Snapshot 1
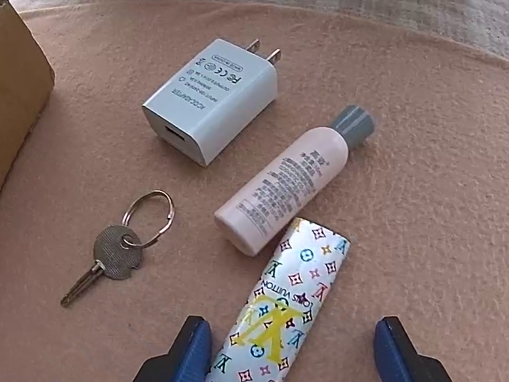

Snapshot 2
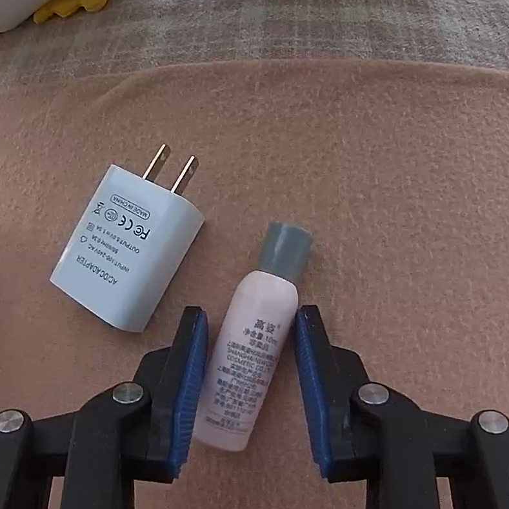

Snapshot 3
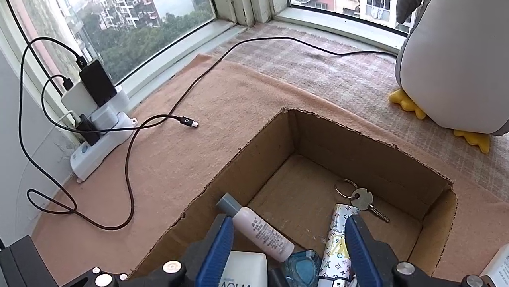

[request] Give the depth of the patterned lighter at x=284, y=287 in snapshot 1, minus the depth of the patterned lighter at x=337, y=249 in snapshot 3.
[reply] -6.7 cm
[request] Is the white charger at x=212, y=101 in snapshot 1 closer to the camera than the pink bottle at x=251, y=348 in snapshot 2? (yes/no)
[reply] No
